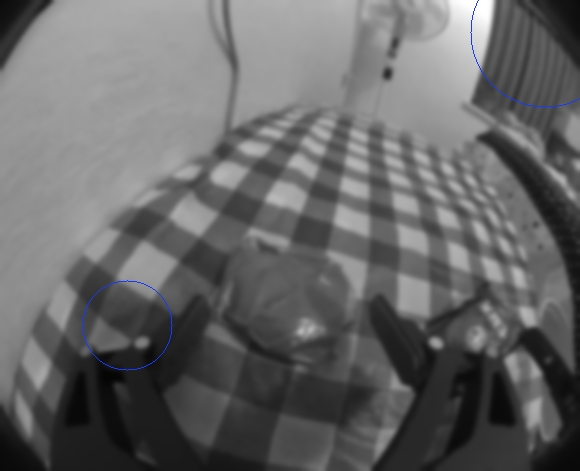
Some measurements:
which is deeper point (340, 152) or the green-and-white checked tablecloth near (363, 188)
Point (340, 152).

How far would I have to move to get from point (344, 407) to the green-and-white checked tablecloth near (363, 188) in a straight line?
204 mm.

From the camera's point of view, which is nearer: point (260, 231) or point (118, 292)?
Point (118, 292).

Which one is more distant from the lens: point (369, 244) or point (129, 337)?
Point (369, 244).

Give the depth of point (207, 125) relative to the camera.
222 mm.

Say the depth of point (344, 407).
94 mm.

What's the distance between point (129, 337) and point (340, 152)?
297 mm.

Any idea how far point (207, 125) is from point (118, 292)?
202 mm.

